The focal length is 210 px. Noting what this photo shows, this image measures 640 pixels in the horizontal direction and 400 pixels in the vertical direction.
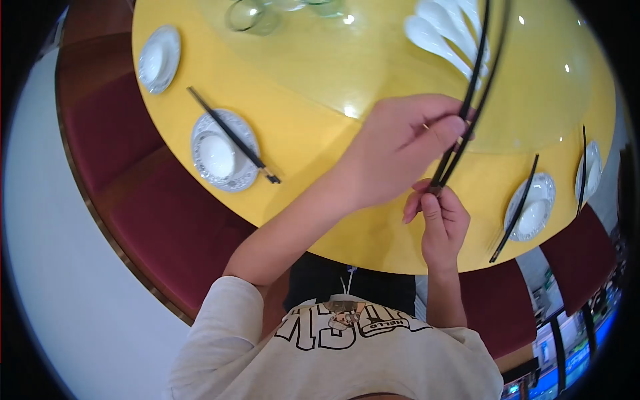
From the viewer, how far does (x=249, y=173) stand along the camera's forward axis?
38.0 cm

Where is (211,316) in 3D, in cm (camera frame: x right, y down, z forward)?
(-13.0, 14.2, 18.6)

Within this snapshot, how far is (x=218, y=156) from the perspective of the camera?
354mm

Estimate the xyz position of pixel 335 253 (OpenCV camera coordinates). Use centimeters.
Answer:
(3.2, 13.0, 45.6)

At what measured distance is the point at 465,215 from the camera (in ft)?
0.633

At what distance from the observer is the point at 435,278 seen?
9.27 inches

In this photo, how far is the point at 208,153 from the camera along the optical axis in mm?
351

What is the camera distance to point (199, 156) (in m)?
0.352

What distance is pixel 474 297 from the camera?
0.456 metres

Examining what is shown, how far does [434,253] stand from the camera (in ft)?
0.705

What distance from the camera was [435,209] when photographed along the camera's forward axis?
20.3 centimetres
